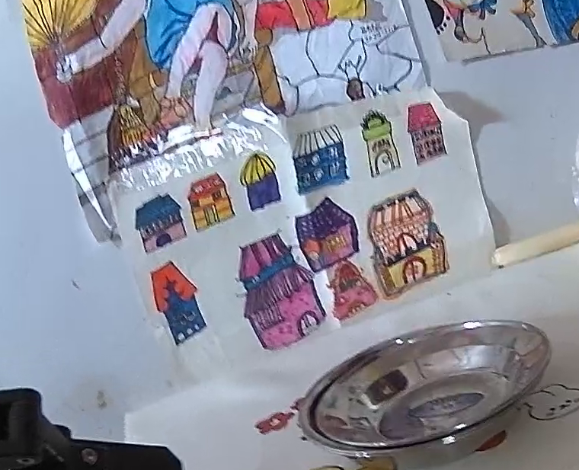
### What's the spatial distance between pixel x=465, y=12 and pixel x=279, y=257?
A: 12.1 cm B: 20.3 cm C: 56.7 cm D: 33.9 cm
D: 33.9 cm

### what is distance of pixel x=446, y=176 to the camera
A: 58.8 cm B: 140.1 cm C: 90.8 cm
A: 58.8 cm

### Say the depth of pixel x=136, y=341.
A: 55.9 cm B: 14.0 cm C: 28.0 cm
A: 55.9 cm

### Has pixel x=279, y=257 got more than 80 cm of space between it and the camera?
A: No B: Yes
A: No

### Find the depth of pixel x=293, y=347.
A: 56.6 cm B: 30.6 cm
A: 56.6 cm

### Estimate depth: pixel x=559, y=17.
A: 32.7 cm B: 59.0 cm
B: 59.0 cm

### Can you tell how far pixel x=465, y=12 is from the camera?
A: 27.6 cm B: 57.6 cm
B: 57.6 cm

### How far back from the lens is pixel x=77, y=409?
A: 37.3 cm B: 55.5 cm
B: 55.5 cm

